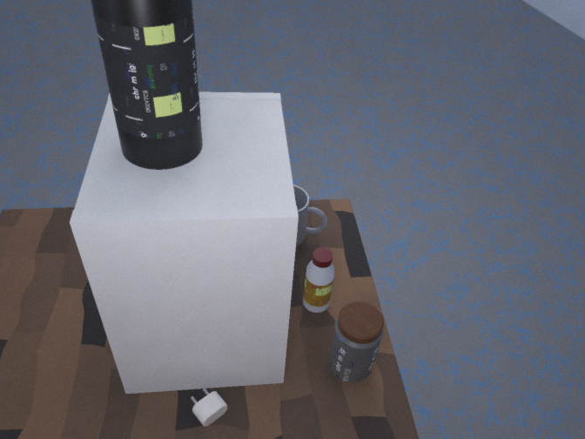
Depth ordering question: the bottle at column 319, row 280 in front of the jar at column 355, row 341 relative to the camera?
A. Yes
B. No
B.
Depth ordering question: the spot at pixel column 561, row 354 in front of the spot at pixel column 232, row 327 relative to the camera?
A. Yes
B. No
B.
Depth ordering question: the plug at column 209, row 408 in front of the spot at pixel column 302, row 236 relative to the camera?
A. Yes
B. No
A.
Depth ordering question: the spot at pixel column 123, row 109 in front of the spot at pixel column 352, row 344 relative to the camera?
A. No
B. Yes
B.
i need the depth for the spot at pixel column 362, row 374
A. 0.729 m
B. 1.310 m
A.
